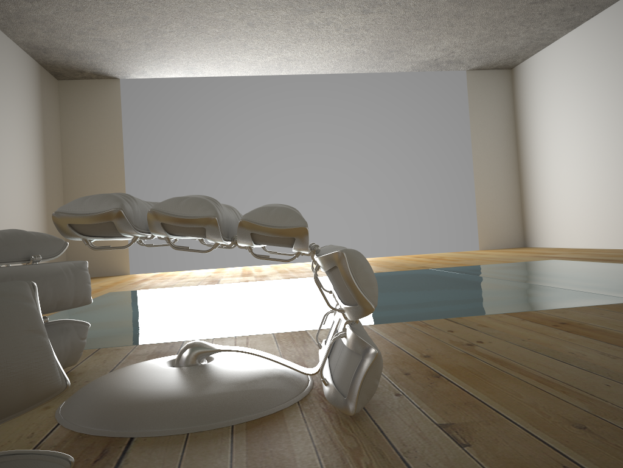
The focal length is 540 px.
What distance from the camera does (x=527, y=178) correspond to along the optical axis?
7.19m

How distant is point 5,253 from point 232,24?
4431 millimetres

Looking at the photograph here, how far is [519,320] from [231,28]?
4.48 meters

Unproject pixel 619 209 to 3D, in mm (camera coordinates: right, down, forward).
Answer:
(3127, -86, 5483)

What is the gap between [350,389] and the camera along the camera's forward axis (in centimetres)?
94

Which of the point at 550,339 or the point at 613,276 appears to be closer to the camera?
the point at 550,339

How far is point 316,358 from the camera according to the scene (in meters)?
1.45

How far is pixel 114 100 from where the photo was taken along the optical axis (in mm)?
6741

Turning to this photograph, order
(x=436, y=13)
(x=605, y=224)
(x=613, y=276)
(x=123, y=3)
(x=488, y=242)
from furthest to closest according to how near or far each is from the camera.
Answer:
(x=488, y=242) > (x=605, y=224) > (x=436, y=13) > (x=123, y=3) > (x=613, y=276)

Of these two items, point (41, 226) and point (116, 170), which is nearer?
point (41, 226)

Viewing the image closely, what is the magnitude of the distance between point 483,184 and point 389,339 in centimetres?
610

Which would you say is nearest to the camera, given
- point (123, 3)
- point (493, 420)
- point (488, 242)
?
point (493, 420)

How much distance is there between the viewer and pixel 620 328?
62.4 inches

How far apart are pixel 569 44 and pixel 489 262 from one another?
3084 millimetres

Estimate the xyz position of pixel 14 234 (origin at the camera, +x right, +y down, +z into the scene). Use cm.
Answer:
(-76, 4, 139)

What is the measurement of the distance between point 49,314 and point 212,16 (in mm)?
3288

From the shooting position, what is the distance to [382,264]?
17.8 ft

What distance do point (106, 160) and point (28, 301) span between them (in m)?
6.62

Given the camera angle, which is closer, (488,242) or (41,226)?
(41,226)

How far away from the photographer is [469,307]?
2187 millimetres

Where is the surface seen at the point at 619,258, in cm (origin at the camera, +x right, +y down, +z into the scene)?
(247, 32, 432)

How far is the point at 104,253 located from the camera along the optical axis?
21.8 feet

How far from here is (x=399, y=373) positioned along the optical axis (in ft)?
4.07
